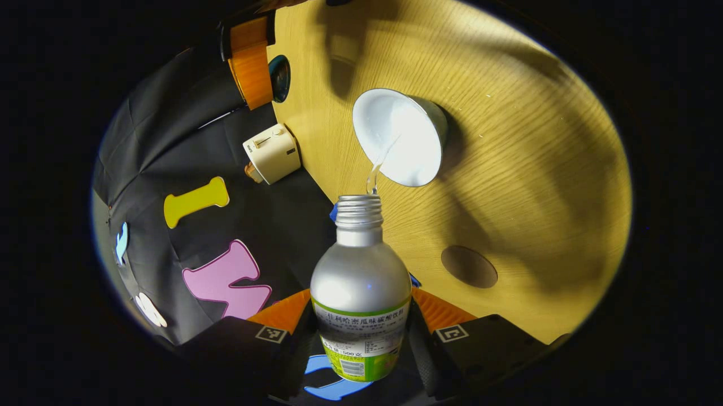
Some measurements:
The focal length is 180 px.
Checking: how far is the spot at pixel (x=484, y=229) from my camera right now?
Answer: ~135 millimeters
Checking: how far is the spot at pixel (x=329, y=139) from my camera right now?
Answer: ~277 millimeters
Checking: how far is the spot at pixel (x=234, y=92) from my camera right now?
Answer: ~452 millimeters
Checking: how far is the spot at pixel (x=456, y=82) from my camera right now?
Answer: ~68 millimeters
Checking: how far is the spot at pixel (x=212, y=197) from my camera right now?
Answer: ~465 millimeters
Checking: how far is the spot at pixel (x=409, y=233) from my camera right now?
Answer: ~272 millimeters
